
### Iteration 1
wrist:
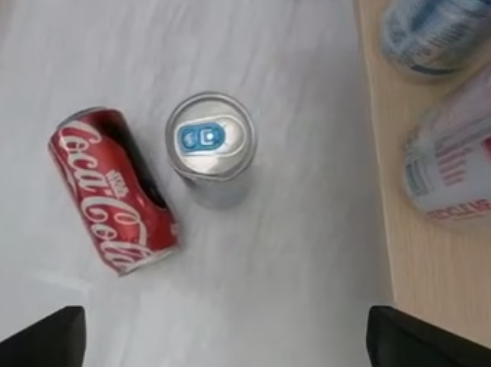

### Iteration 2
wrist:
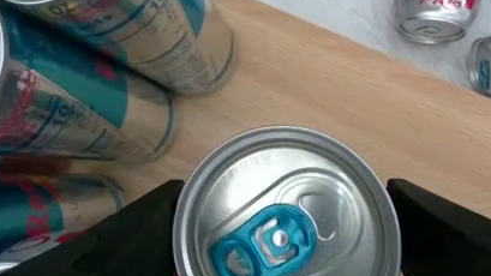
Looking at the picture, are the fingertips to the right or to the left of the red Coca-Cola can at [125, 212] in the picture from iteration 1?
right
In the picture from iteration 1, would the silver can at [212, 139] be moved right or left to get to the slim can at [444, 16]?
right
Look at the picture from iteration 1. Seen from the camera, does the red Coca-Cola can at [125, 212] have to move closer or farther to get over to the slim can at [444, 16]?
closer
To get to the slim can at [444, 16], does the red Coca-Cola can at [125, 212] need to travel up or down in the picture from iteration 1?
up
